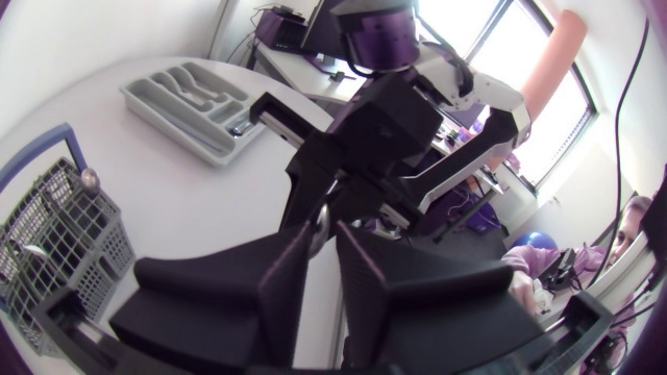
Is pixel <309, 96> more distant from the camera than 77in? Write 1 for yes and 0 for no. 0
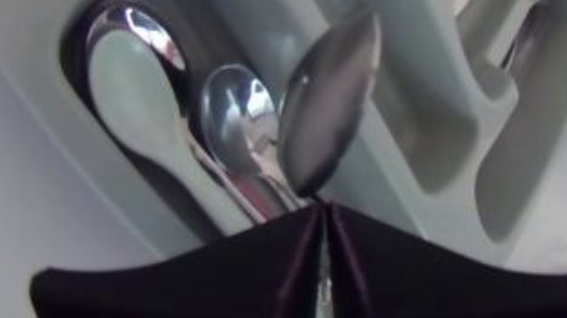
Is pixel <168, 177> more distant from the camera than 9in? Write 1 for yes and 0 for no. 0
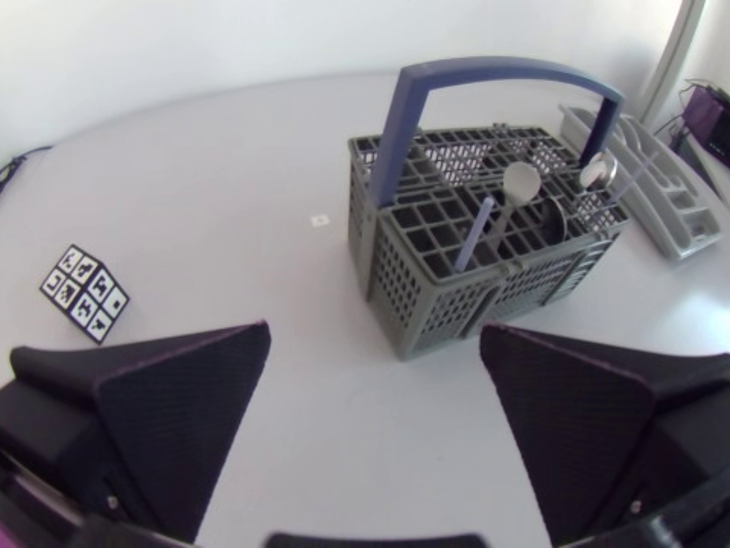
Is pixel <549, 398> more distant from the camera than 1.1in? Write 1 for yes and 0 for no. 1
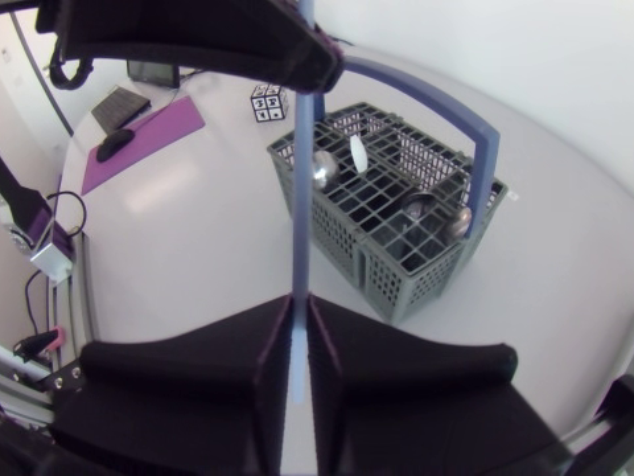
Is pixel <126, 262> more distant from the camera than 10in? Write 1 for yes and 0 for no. 1
